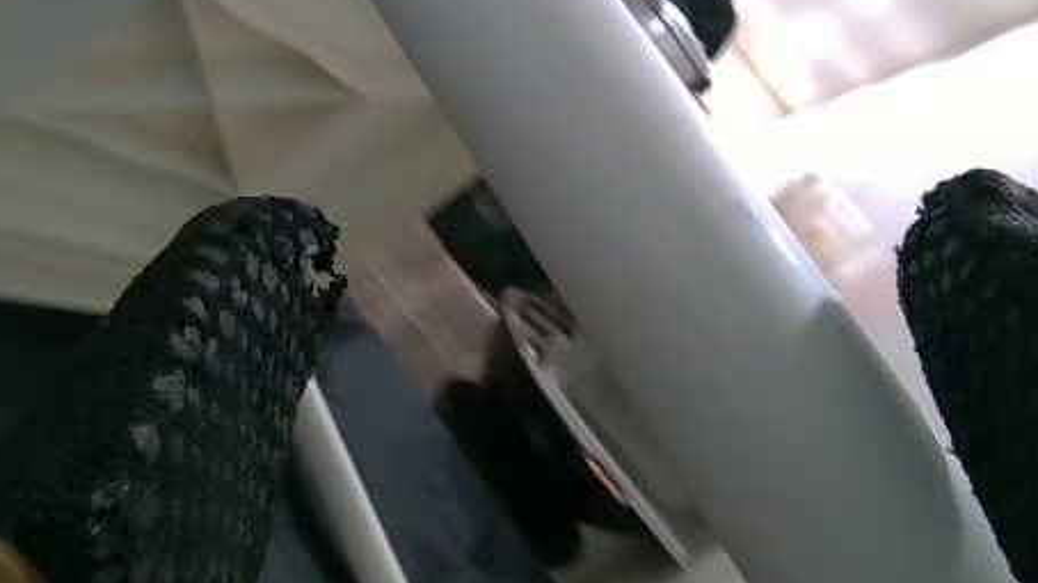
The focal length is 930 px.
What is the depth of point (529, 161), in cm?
11.6
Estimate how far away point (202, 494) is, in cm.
6.7
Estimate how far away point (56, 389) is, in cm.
6.6
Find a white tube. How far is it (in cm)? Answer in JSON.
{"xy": [812, 465], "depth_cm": 9.4}
